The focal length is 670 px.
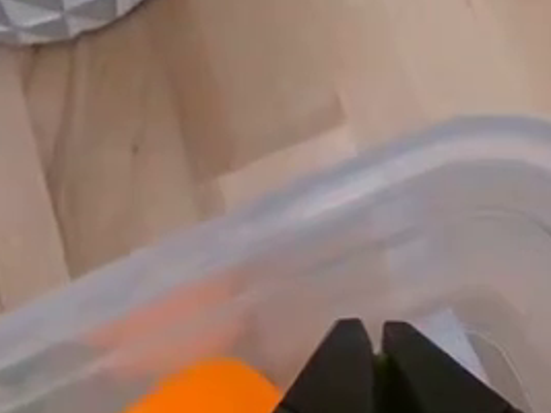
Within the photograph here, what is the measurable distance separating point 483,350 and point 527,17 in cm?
8.8

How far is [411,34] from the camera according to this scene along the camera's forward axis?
184mm

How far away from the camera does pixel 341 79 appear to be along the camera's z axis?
0.614 ft

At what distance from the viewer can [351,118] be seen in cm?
18.4

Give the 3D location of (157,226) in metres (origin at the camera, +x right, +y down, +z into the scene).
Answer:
(-0.033, 0.006, 0.195)

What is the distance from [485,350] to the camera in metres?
0.163

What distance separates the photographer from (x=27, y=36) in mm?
203

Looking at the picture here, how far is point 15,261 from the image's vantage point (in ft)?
0.678

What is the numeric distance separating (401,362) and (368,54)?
118 millimetres

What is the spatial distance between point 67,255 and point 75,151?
1.23 inches

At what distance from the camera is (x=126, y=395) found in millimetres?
186

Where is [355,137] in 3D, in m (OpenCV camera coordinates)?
(0.022, -0.019, 0.183)

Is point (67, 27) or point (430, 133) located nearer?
point (430, 133)

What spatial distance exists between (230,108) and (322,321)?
66mm

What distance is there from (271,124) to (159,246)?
0.152 feet

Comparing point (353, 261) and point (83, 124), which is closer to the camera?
point (353, 261)

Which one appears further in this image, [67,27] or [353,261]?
[67,27]

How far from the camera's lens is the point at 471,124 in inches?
6.80

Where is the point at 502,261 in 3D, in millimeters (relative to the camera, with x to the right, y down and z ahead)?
(57, 14, 166)

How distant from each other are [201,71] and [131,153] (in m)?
0.032

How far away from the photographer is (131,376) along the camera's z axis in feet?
0.614
